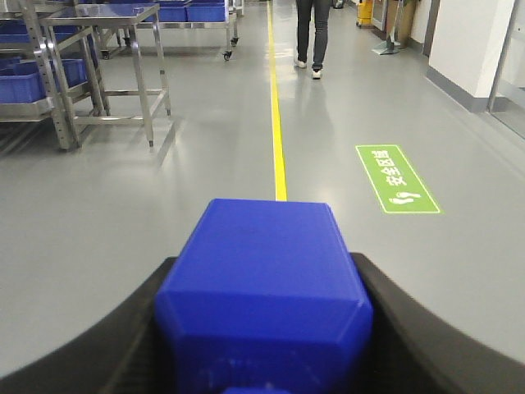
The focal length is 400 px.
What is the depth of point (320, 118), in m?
2.972
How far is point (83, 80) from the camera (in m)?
2.977
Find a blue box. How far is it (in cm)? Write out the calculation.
Location: (263, 305)
Endpoints: (156, 296), (367, 296)
Size in pixels = 367 - 156 = 211 px
True size ≈ 4.4 cm
Depth = focal length · true size / size in pixels = 400 · 4.4 / 211 = 8.3 cm
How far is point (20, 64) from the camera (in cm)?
249.9
